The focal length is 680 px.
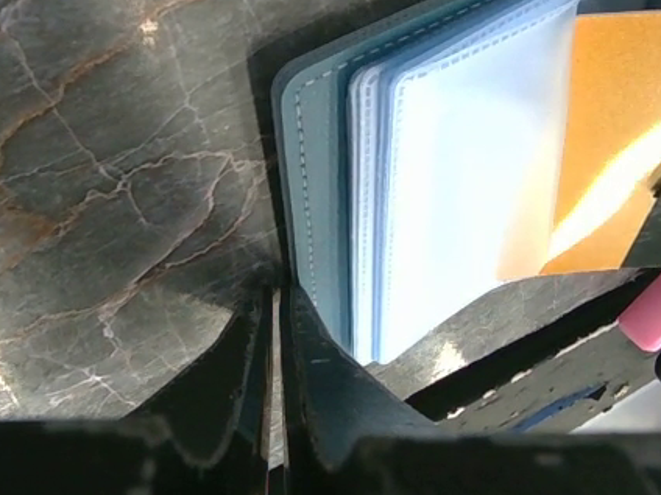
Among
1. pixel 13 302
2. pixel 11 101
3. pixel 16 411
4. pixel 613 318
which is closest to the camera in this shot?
pixel 11 101

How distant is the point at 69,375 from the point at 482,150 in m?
0.094

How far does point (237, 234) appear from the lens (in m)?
0.132

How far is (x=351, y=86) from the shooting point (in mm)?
109

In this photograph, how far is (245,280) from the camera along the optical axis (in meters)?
0.143

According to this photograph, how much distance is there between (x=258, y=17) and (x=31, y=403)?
0.089 meters

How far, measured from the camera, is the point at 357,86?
0.108 meters

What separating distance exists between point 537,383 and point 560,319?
0.039 m

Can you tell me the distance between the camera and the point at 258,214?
0.131 m

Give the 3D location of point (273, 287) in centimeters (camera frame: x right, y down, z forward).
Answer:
(-1.3, 0.9, 15.0)

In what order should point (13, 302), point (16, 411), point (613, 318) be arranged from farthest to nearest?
point (613, 318), point (16, 411), point (13, 302)

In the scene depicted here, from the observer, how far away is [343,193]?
0.423ft

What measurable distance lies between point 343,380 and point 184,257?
1.90 inches

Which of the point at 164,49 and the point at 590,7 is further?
the point at 590,7

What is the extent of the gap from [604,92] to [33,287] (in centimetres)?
11.5

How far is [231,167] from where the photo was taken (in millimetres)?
118

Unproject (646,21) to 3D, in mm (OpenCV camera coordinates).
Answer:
(58, -42, 126)

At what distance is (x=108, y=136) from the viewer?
0.328 feet

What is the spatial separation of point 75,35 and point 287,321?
0.195 feet

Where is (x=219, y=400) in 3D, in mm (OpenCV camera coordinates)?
(-14, 19, 84)

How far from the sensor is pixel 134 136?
103mm

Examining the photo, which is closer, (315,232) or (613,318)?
(315,232)
